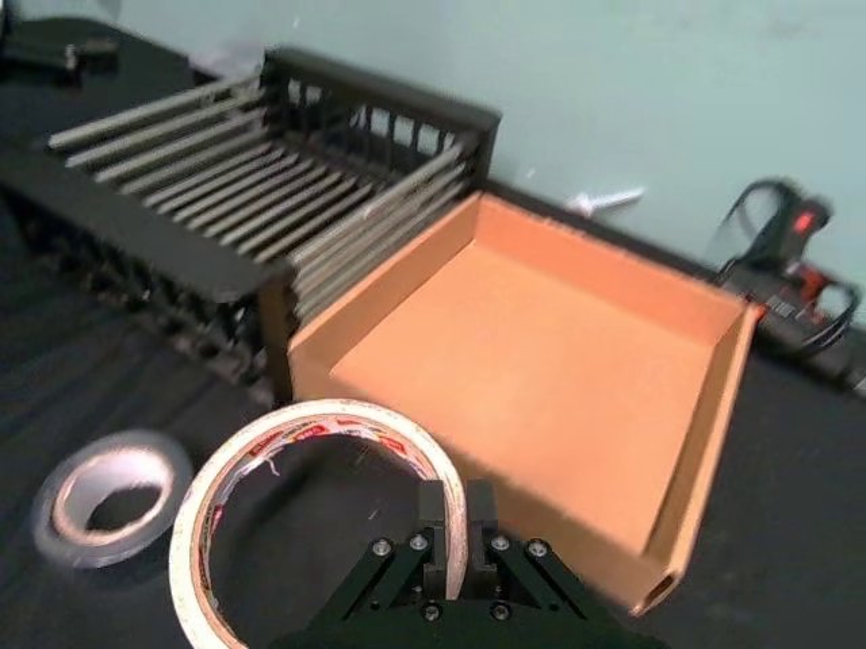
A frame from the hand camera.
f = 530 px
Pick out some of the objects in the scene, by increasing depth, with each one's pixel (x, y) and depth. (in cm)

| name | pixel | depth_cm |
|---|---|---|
| gray tape roll | [65, 500] | 21.3 |
| orange cardboard box | [594, 383] | 32.0 |
| black red power tool | [773, 273] | 34.3 |

